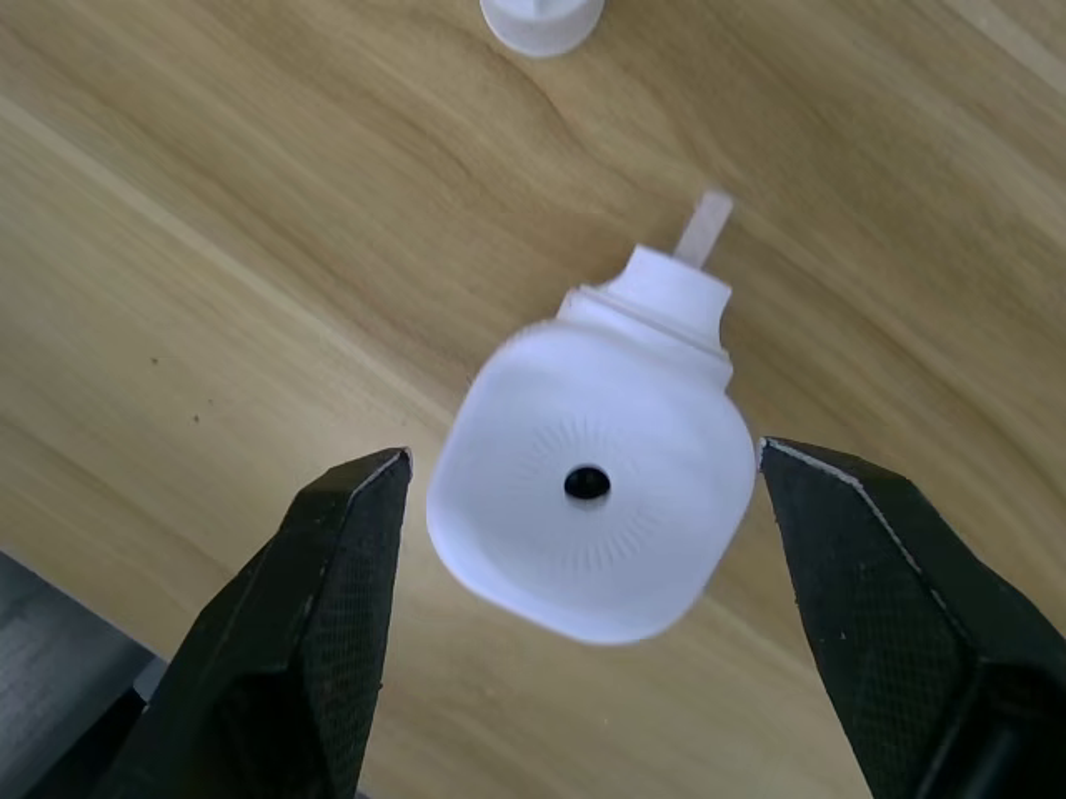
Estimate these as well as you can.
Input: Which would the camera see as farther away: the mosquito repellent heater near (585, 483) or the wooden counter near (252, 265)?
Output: The wooden counter is the farther one.
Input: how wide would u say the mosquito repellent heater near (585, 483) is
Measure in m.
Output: My estimate is 0.045 m.
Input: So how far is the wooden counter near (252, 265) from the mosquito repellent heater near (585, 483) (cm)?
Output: Just about 9.3 cm.
